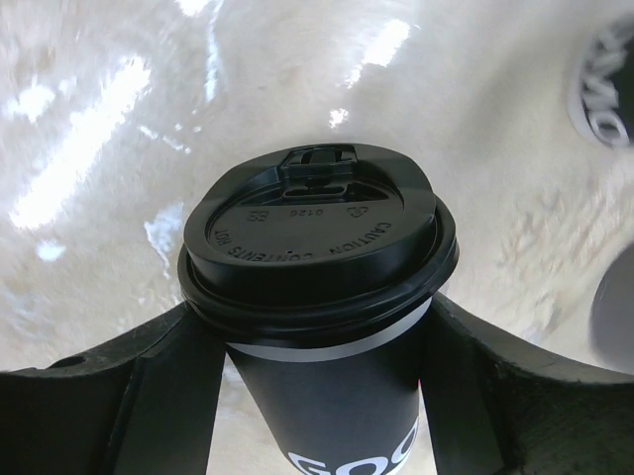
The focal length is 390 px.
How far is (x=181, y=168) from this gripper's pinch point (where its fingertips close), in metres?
0.081

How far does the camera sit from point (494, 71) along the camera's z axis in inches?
7.46

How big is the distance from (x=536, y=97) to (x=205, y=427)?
0.210 m

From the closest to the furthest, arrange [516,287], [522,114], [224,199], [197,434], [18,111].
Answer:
1. [197,434]
2. [224,199]
3. [18,111]
4. [522,114]
5. [516,287]

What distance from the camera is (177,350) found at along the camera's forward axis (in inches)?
3.49

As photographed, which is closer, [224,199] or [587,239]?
[224,199]

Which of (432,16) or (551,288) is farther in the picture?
(551,288)

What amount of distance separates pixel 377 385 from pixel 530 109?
0.545ft

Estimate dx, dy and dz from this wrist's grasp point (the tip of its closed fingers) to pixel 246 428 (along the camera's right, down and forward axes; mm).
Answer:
(-40, 80, 55)

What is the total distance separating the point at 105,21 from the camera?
14.9 centimetres

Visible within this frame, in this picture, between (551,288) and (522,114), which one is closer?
(522,114)

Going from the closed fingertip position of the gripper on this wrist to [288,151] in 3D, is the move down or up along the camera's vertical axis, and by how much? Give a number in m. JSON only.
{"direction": "up", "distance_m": 0.053}

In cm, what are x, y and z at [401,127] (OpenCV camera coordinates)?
(3.7, -5.5, 18.5)

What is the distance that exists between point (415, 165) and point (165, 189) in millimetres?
107

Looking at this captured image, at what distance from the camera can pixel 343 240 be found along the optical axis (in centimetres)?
9.8

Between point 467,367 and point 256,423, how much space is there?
0.153m

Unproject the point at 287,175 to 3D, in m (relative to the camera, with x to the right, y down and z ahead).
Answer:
(-0.013, -0.024, 0.139)

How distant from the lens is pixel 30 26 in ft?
0.474

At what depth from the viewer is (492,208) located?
207 millimetres

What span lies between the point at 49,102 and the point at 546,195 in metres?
0.240

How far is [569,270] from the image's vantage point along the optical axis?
0.749 ft

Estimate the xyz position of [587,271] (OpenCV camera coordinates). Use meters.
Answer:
(0.158, 0.017, 0.232)

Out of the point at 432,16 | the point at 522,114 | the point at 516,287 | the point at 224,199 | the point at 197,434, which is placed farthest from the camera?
the point at 516,287

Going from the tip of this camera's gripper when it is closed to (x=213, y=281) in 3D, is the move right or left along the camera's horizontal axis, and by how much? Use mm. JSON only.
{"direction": "left", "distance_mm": 27}

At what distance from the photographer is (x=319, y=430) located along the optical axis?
4.87 inches

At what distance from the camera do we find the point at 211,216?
0.388 ft

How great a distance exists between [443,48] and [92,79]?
152 millimetres
